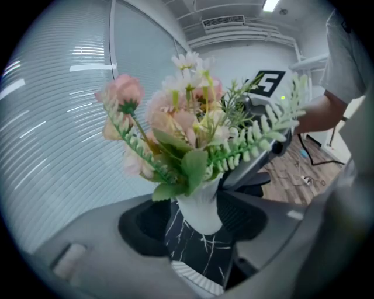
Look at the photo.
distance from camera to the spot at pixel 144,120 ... 533 mm
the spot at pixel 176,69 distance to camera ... 936 mm
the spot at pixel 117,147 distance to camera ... 373 mm
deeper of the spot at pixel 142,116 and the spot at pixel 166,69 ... the spot at pixel 166,69
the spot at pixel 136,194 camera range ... 453 mm
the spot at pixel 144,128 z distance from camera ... 530 mm
